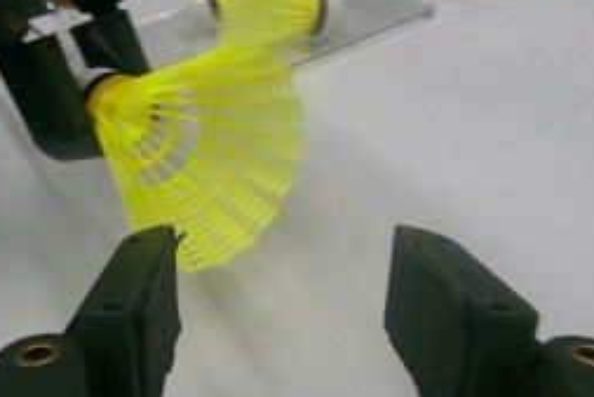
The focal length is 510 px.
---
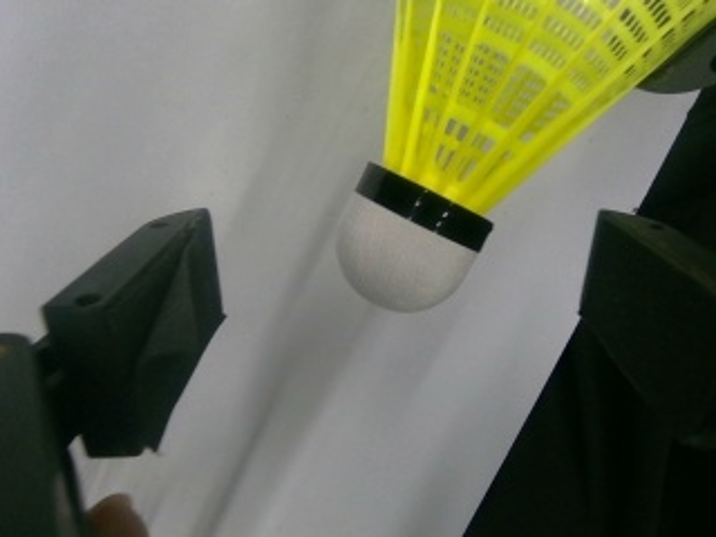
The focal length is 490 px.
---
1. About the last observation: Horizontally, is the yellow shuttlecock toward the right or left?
Right.
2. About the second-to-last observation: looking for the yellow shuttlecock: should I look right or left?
Left.
